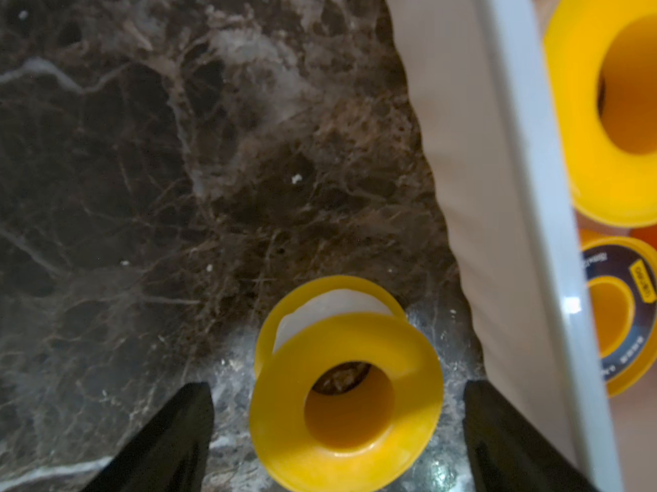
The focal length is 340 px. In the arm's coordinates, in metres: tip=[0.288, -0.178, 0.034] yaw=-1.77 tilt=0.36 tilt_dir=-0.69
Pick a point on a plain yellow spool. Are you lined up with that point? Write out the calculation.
Plain yellow spool: pixel (334, 445)
Where the gripper would land: (323, 347)
Gap right in the image ≈ 0.000 m
Gap up in the image ≈ -0.016 m
Image right, in the arm's axes = (cos(yaw), sin(yaw)) = (cos(-1.77), sin(-1.77)) = (-0.198, -0.980)
Image up, in the arm's axes = (-sin(yaw), cos(yaw)) = (0.980, -0.198)
Move = gap right * image right + gap up * image up = 0.000 * (-0.198, -0.980) + (-0.016) * (0.980, -0.198) = (-0.016, 0.003) m
Target = tip + move = (0.288, -0.178) + (-0.016, 0.003) = (0.272, -0.175) m
Distance to move = sqrt((-0.016)^2 + 0.003^2) = 0.016 m
Lined up (within 0.02 m)? 0.016 < 0.02, so yes
